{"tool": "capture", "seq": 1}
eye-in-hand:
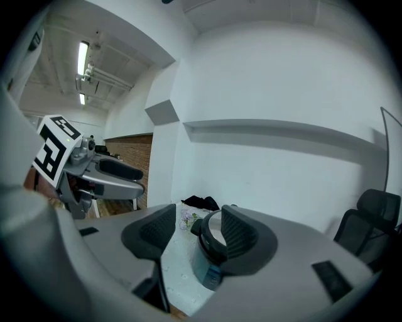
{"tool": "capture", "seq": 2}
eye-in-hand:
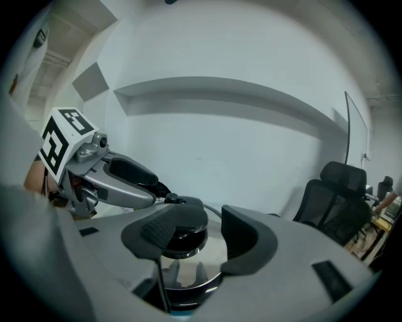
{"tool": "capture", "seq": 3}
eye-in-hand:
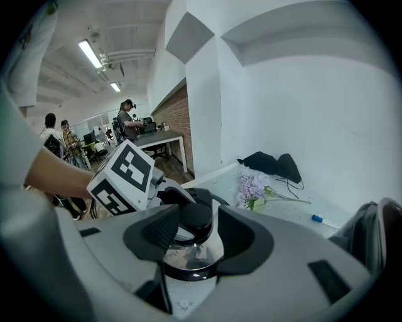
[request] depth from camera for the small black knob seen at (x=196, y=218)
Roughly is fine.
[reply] 163 millimeters.
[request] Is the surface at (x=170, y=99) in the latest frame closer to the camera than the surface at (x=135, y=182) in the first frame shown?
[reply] Nope.
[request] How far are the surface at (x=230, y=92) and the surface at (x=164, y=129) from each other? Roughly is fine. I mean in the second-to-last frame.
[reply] 479 millimeters.
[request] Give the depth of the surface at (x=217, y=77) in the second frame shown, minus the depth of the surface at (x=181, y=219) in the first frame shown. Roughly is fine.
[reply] -153 millimeters.
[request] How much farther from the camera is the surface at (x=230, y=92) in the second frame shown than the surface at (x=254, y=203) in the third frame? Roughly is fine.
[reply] 280 millimeters.
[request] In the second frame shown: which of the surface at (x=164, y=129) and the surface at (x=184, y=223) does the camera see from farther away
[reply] The surface at (x=164, y=129).
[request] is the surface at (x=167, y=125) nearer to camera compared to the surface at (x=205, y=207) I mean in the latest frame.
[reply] Nope.
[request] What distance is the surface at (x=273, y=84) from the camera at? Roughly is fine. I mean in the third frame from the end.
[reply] 446 millimeters.
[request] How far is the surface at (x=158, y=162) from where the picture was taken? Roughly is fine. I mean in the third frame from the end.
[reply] 897 millimeters.
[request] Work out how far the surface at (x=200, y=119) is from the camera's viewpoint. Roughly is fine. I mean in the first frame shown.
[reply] 706 millimeters.
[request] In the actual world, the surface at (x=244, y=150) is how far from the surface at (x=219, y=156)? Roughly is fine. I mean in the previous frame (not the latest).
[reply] 169 millimeters.
